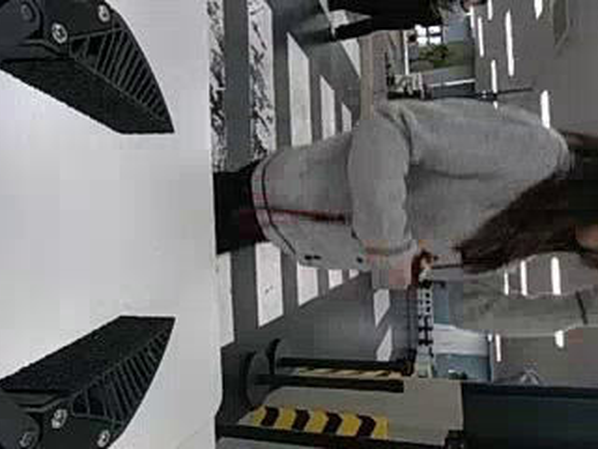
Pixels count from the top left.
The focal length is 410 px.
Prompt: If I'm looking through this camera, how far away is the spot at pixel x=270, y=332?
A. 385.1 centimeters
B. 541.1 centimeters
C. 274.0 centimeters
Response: C

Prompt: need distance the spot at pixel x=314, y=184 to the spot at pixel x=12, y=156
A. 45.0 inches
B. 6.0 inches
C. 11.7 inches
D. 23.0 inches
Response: D

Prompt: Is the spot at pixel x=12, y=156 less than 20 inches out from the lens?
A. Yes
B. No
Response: A

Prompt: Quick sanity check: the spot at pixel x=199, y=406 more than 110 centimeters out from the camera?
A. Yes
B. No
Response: B

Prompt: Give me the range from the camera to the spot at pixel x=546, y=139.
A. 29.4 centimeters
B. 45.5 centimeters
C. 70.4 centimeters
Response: C

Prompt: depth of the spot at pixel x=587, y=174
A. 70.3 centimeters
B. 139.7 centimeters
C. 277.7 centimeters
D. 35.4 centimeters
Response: A

